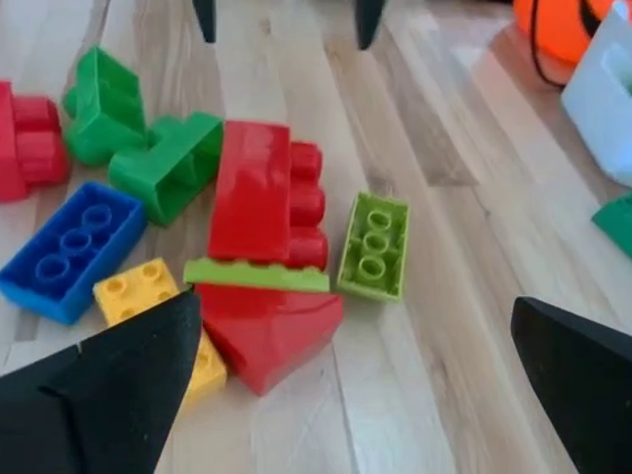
Calculate the distance from the point at (294, 78) to the point at (440, 381). In mm, please. Roughly is fine. Answer in JSON.
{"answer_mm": 248}
Find which of the point at (357, 362) and the point at (572, 269) lies farther from the camera. Answer in JSON.
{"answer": "point at (572, 269)"}
I'd like the distance from the camera to the point at (603, 195). In mm, please. Roughly is fine. Answer in JSON.
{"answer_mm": 316}
dist the point at (357, 362) to the point at (562, 369) (mm)? Roughly is fine. Answer in JSON.
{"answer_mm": 128}
